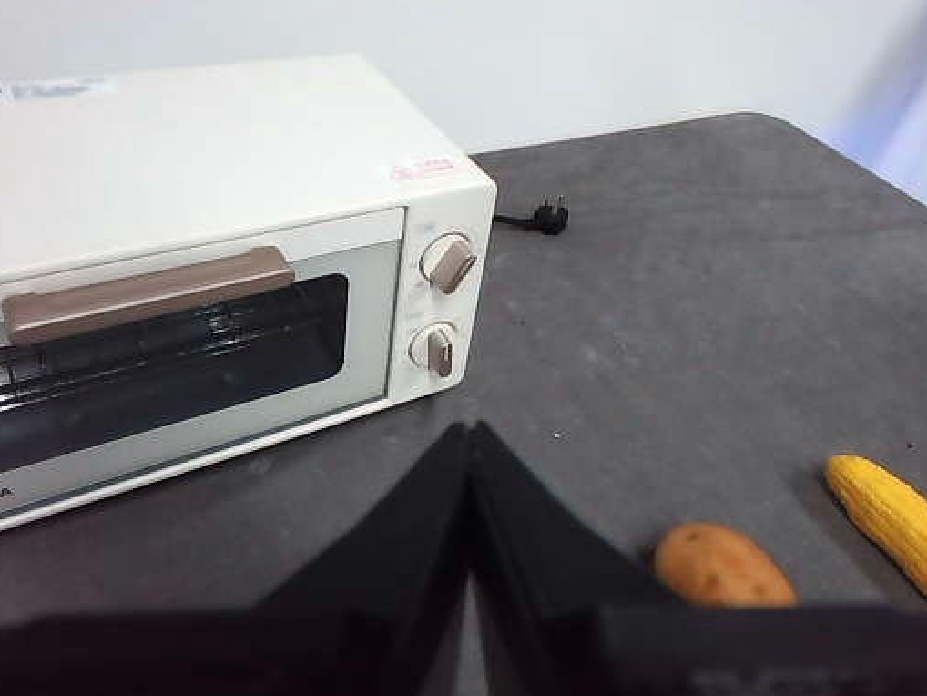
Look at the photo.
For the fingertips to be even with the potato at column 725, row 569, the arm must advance 29.1cm.
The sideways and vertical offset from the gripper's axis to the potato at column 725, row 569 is 15.0cm right and 25.5cm down.
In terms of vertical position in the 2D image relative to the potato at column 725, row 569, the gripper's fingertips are further up.
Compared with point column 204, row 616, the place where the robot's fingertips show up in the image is higher.
